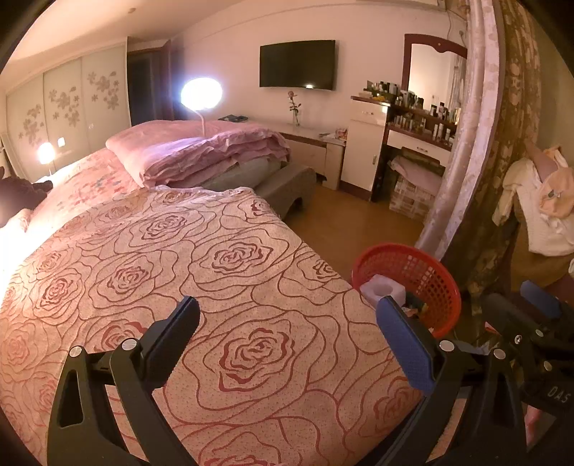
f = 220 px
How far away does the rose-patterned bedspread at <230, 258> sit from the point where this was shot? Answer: 28.1 cm, roughly.
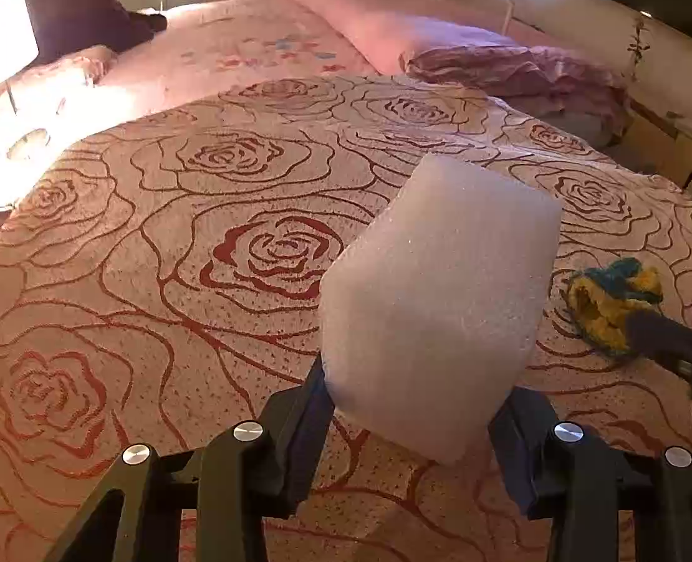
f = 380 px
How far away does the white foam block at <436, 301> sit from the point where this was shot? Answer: 7.1 cm, roughly.
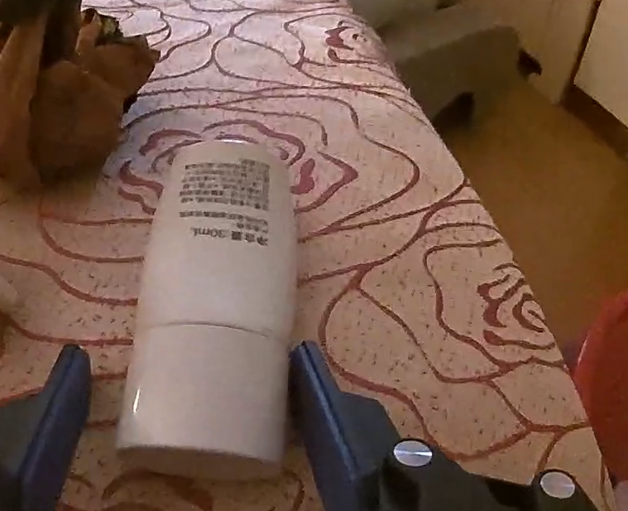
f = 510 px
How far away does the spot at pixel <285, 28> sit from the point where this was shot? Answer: 26.1 cm, roughly.
